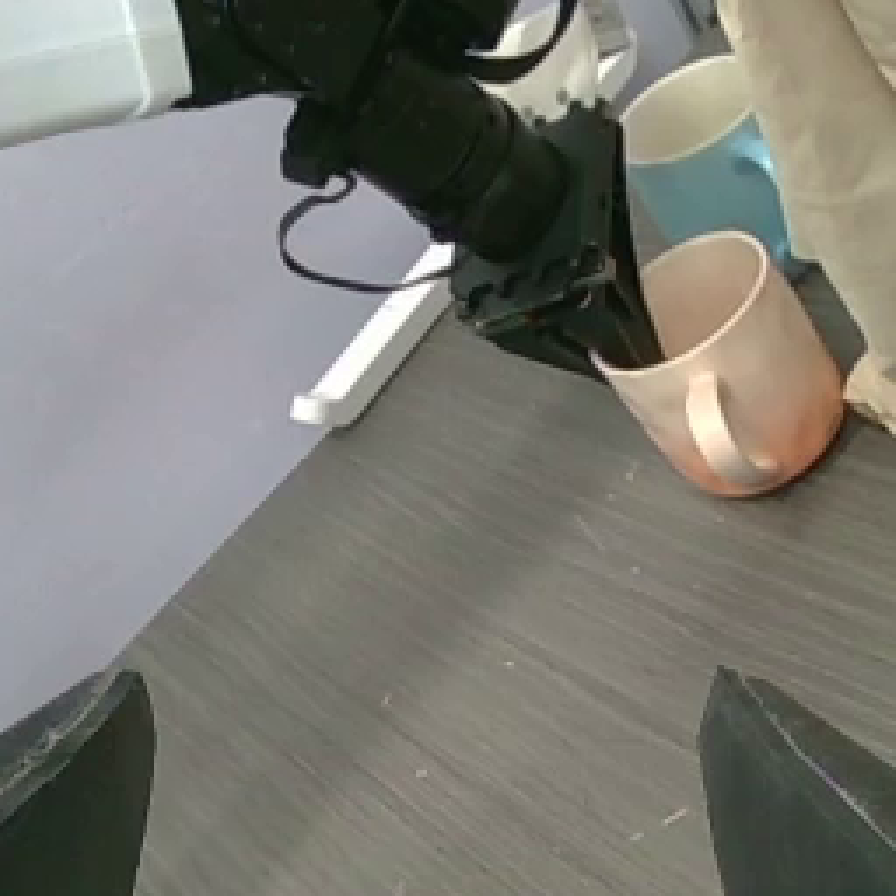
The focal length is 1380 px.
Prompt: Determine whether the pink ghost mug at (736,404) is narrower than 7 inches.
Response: yes

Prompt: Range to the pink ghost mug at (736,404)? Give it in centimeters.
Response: ~57 centimeters

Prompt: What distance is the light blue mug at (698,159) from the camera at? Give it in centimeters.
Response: ~65 centimeters

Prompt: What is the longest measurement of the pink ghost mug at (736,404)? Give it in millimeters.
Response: ~116 millimeters

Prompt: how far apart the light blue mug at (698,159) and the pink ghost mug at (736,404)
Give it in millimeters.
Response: ~147 millimeters

